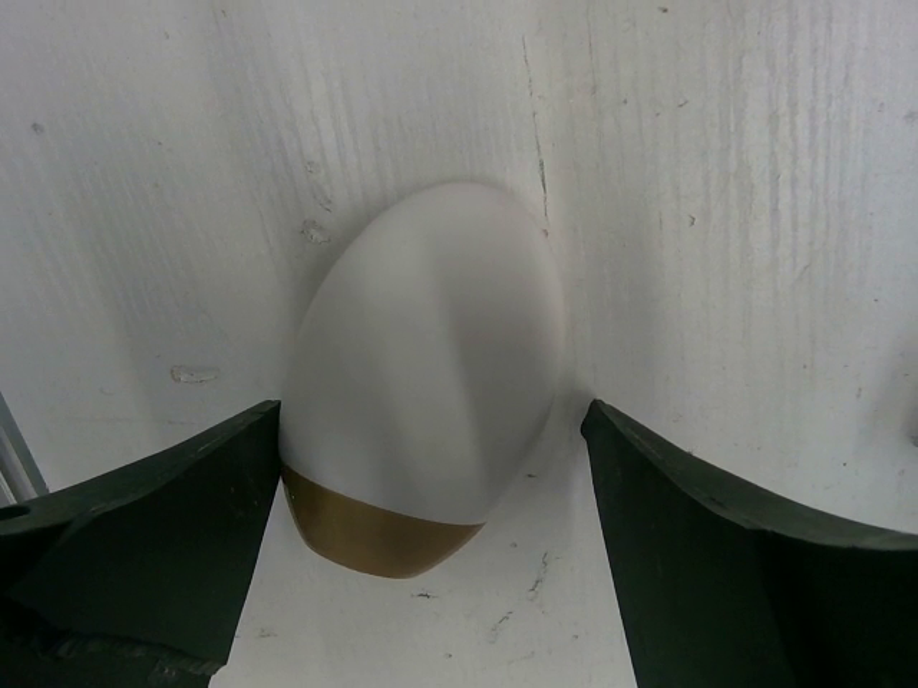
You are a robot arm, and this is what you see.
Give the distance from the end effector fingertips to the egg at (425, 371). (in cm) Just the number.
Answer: 2.3
